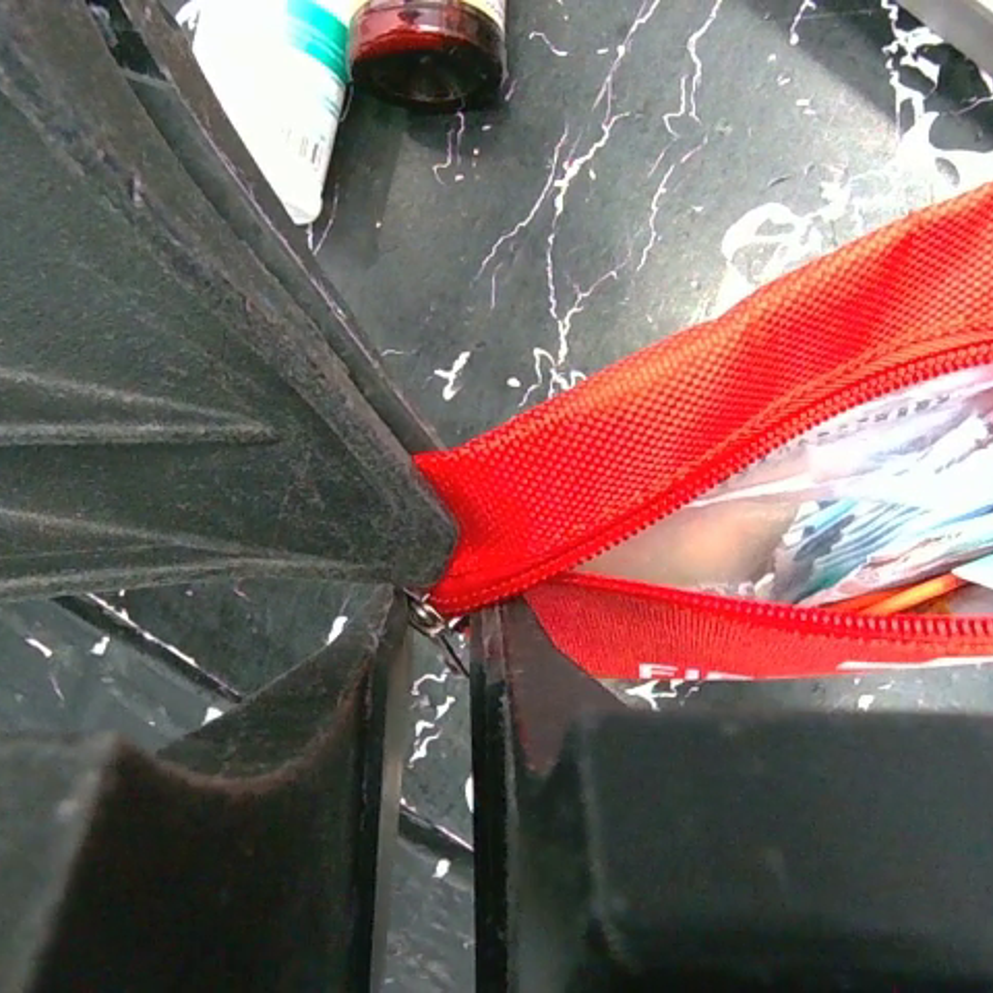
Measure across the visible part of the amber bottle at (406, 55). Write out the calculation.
Physical span ~ 4.2 cm
Opposite edges: (350, 55), (503, 55)
Span in pixels = 503 - 350 = 153 px
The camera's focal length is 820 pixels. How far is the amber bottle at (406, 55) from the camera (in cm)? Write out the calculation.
Distance = focal length * physical span / span in pixels = 820 * 4.2 / 153 = 22.5 cm
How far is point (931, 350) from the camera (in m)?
0.122
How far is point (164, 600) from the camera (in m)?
0.287
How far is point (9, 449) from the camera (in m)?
0.096
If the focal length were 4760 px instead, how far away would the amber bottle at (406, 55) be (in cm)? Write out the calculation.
Distance = focal length * physical span / span in pixels = 4760 * 4.2 / 153 = 130.7 cm
